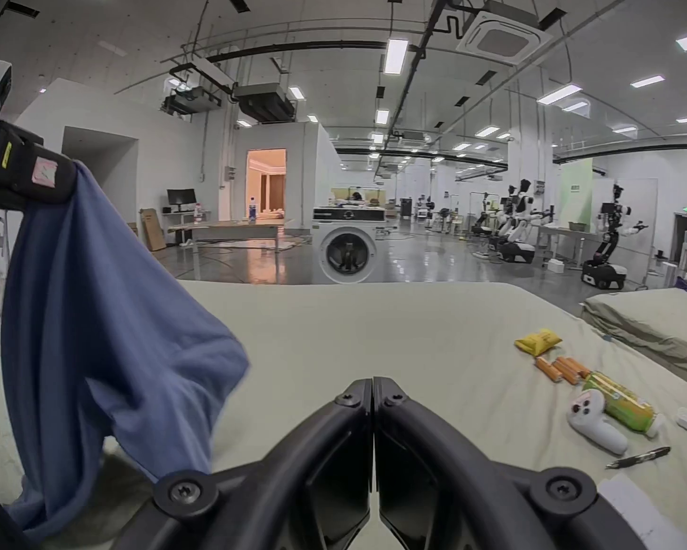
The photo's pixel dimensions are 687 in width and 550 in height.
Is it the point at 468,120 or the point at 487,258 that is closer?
the point at 487,258

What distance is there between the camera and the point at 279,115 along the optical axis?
576.8cm

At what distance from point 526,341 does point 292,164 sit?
6985 mm

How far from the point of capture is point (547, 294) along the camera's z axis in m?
2.48

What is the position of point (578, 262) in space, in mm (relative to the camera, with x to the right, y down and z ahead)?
(4305, -198, 3673)

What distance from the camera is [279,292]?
3.071 feet

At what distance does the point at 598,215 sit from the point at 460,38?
11.001 feet

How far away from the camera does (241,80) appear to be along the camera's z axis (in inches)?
213.62

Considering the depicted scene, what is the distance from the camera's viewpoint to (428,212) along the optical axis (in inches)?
284.14

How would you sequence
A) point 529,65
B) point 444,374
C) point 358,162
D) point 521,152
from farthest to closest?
point 358,162 → point 521,152 → point 529,65 → point 444,374

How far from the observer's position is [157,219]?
15.983 feet

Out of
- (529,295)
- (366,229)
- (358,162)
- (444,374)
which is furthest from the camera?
(358,162)

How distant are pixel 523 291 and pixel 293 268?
3106 mm

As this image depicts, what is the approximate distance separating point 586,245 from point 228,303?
18.200 feet

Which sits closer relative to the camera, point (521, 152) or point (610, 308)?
point (610, 308)

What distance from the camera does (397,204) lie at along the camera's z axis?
7613mm

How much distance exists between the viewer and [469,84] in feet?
21.11

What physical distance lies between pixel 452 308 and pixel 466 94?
9.64m

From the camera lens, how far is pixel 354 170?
25.626ft

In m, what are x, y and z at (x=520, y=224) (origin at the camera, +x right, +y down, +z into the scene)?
(3.132, -0.896, 4.026)

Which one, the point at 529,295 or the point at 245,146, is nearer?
the point at 529,295

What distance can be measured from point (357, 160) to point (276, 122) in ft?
8.97

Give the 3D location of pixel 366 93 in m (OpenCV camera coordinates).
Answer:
(0.618, -6.111, 7.724)
